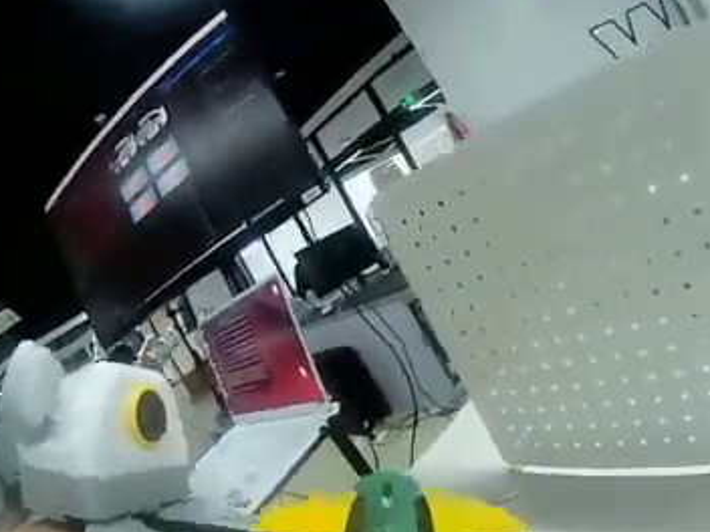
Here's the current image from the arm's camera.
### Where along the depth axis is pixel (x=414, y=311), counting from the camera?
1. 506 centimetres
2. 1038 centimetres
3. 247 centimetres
3

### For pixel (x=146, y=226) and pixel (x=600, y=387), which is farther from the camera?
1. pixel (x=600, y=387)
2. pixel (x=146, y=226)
2

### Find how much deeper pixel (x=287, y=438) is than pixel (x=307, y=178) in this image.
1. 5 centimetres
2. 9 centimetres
2

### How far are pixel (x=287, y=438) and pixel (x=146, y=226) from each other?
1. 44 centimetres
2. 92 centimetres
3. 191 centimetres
1

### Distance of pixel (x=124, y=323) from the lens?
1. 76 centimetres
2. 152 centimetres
1

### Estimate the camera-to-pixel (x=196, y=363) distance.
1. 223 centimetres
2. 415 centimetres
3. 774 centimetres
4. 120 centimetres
2

